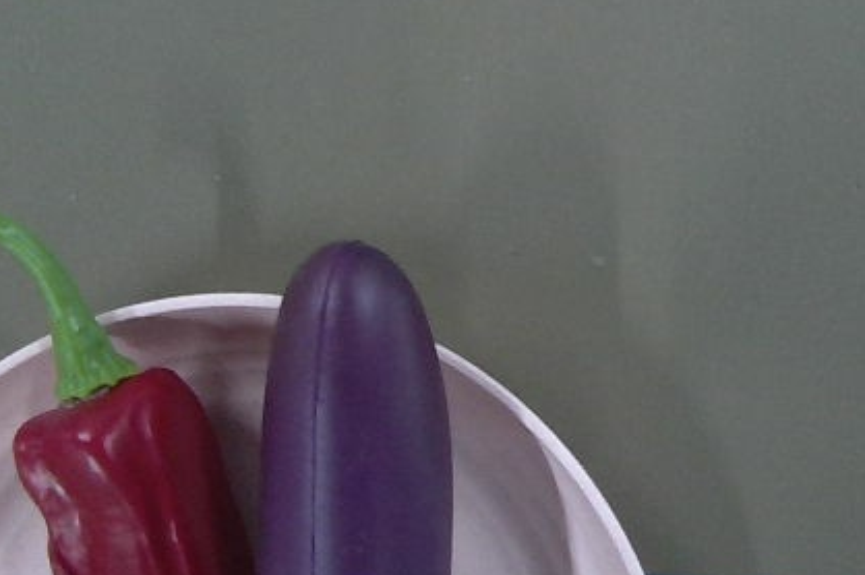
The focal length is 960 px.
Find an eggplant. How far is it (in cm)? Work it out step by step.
Position in the image: (354, 551)
Endpoints: (260, 461), (453, 468)
Size in the image = √((453 - 260)² + (468 - 461)²) = 193 px
True size ≈ 3.9 cm
Depth = focal length × true size / size in the image = 960 × 3.9 / 193 = 19.4 cm
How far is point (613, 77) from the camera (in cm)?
24.7
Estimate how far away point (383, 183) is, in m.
0.25
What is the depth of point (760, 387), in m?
0.24
